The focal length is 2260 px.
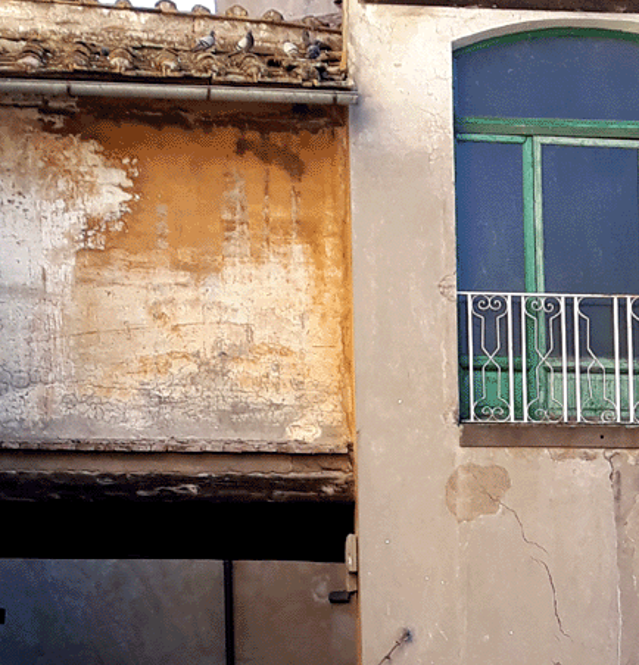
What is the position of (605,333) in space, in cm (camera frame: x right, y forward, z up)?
(187, 1469, 0)

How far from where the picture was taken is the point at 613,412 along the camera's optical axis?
47.9ft

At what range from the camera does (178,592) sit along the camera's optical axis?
68.7 feet

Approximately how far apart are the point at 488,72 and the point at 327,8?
1155cm

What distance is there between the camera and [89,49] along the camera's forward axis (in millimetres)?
14792

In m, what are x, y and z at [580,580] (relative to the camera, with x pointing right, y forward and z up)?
(1.65, 14.16, -1.56)

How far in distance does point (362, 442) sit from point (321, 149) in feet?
6.67

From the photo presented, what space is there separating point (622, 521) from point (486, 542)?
2.91 ft

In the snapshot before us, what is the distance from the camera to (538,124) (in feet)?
48.8

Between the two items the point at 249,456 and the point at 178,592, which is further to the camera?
the point at 178,592

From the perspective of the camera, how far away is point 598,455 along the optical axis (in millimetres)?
14382

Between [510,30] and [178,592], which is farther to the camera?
[178,592]

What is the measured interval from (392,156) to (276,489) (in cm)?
228

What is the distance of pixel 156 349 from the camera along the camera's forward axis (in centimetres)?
1458

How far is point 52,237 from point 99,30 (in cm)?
195

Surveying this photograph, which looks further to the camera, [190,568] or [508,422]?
[190,568]

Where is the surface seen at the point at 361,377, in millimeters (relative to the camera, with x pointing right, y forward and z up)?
(267, 14349, -285)

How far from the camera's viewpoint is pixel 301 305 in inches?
580

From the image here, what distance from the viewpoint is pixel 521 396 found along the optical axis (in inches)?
571

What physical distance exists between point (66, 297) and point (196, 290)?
0.83 metres

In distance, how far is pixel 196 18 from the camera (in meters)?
16.1
